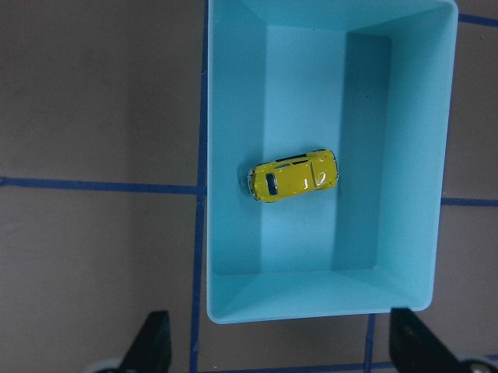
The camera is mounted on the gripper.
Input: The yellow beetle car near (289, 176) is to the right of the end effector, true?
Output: Yes.
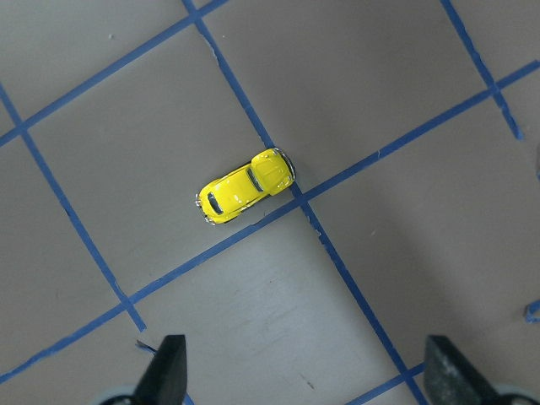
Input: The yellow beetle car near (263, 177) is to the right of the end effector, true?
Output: No.
